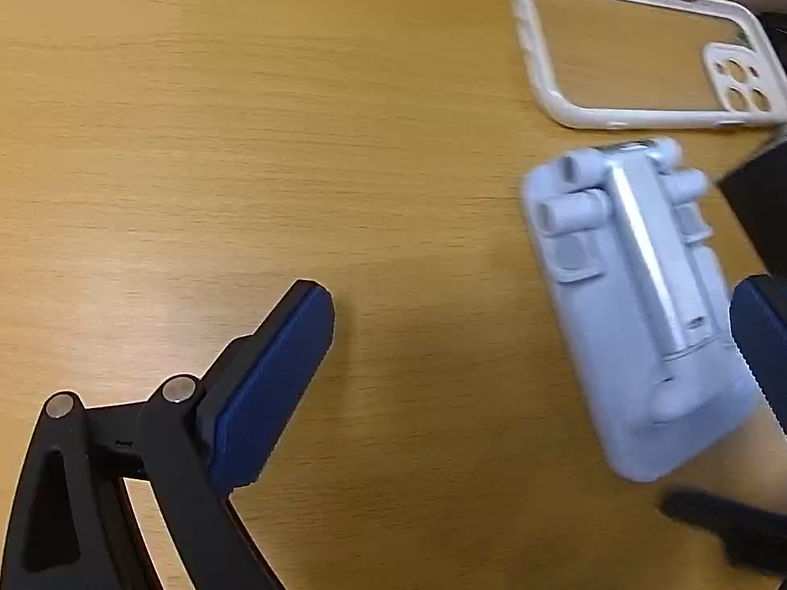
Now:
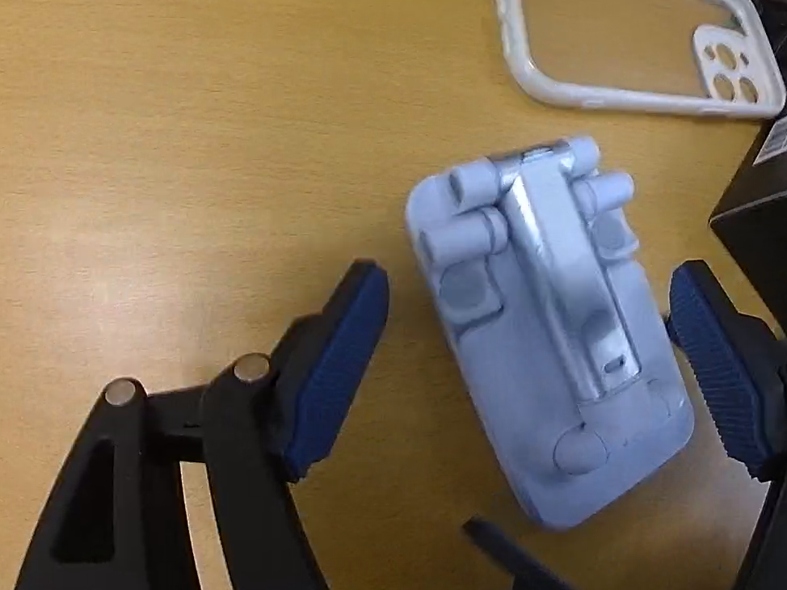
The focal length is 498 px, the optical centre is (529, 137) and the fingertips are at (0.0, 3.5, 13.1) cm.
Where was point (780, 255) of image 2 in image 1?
out of view
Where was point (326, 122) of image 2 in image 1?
[367, 151]
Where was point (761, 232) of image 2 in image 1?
[784, 230]
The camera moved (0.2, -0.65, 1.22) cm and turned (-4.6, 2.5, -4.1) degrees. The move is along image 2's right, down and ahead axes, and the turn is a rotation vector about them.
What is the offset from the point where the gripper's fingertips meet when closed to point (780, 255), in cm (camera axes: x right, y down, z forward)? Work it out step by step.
In image 1: out of view, so can't triangulate
Depth by eye ~ 17.5 cm
Right of the camera ~ 9.9 cm
Down from the camera ~ 4.7 cm
Offset = (right, down, depth) - fingertips = (9.9, 4.7, 17.5) - (0.0, 3.5, 13.1) = (9.9, 1.2, 4.4) cm
Between the fingers? no
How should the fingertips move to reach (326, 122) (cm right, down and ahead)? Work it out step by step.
In image 1: (367, 151)
Lens distortion: too large to triangulate
Depth by eye ~ 13.3 cm
Right of the camera ~ -5.8 cm
Down from the camera ~ -0.4 cm
Offset = (right, down, depth) - fingertips = (-5.8, -0.4, 13.3) - (0.0, 3.5, 13.1) = (-5.8, -3.9, 0.2) cm
Between the fingers? no
